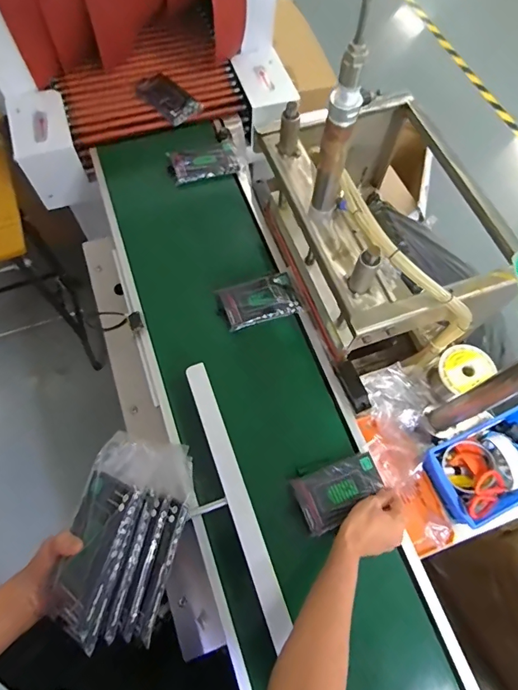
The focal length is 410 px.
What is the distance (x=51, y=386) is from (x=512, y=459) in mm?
1421

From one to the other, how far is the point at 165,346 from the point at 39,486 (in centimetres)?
85.6

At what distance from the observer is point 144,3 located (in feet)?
2.79

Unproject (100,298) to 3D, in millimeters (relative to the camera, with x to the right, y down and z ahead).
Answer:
(-328, -96, 860)

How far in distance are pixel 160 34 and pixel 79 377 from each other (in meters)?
1.09

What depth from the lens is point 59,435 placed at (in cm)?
149.3

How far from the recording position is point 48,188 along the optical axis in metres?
0.94

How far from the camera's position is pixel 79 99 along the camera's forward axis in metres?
0.94

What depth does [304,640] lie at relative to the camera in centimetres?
44.6

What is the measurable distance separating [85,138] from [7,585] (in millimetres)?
857

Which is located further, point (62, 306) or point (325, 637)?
point (62, 306)

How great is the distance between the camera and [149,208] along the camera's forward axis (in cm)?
98.6

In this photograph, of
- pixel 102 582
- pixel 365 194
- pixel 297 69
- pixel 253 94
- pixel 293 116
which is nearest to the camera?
pixel 102 582

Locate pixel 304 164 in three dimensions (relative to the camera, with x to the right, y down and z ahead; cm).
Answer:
(7.1, -27.9, 64.2)

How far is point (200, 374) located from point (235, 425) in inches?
3.84

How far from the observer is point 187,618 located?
2.051 feet

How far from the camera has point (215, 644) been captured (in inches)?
24.25

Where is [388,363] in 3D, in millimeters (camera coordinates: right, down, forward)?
(249, 35, 796)

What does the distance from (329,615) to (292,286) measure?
50.7 centimetres

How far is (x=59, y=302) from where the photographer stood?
1466 millimetres

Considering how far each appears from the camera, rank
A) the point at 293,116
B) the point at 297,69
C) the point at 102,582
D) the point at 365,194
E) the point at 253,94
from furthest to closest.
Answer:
the point at 297,69 > the point at 253,94 > the point at 365,194 > the point at 293,116 > the point at 102,582

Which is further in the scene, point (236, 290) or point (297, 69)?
point (297, 69)

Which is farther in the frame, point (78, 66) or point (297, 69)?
point (297, 69)
